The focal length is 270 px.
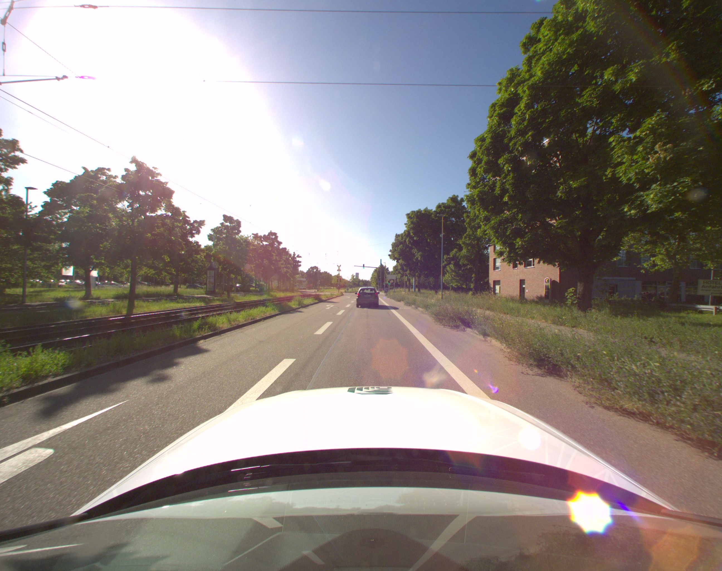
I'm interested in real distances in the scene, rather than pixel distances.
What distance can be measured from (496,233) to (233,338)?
1063 cm

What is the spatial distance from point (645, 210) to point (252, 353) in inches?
435

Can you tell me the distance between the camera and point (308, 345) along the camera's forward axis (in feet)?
22.9

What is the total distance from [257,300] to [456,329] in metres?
26.1

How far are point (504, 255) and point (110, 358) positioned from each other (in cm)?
1288

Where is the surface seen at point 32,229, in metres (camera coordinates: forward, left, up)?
(19.60, 24.18, 3.91)

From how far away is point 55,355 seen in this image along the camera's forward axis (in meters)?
4.54

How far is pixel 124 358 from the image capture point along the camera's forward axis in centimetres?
540

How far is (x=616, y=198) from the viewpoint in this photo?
911 centimetres

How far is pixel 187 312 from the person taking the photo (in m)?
17.5

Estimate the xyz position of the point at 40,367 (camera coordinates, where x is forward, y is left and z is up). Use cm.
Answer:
(437, 527, -133)

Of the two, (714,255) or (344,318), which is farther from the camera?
(714,255)

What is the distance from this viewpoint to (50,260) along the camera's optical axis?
23703mm

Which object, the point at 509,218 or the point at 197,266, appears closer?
the point at 509,218

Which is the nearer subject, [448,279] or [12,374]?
[12,374]

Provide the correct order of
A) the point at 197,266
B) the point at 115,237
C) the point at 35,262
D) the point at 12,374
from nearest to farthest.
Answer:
the point at 12,374
the point at 115,237
the point at 35,262
the point at 197,266

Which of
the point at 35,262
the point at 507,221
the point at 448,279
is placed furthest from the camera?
the point at 448,279

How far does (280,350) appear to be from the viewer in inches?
253

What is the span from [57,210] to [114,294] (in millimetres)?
12891

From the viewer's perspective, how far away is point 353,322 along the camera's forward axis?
11.2 m

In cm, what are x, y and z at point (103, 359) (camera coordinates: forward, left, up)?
(528, 512, -146)

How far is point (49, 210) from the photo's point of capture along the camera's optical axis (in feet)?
77.5

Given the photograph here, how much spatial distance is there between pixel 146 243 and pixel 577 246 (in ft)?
74.3
